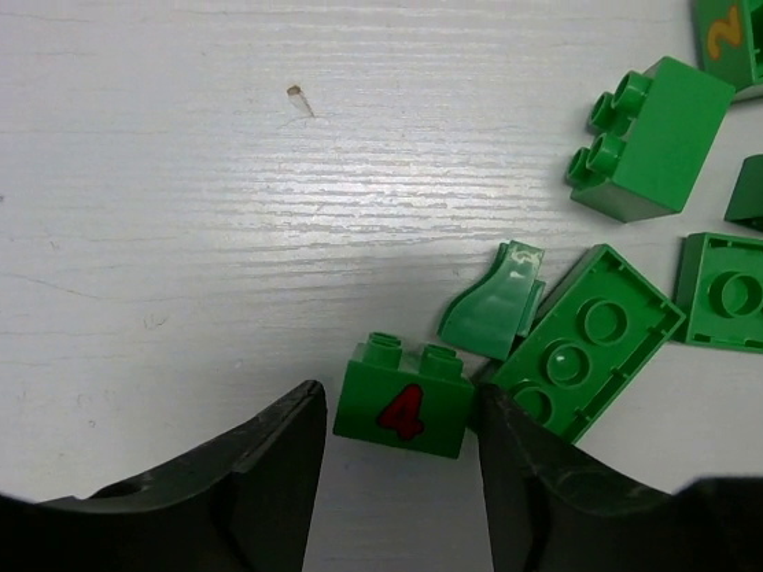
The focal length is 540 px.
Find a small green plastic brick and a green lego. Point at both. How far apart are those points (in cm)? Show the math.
Small green plastic brick: pixel (754, 295), depth: about 15.3 cm
Green lego: pixel (656, 126), depth: about 12.6 cm
Gap in the image plane: about 5.5 cm
Depth gap = 15.3 - 12.6 = 2.7 cm
Straight-line distance = sqrt(gap in the image plane^2 + depth gap^2) = sqrt(5.5^2 + 2.7^2) = 6.1 cm
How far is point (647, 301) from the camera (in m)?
0.153
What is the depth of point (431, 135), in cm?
15.3
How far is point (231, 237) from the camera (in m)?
0.154
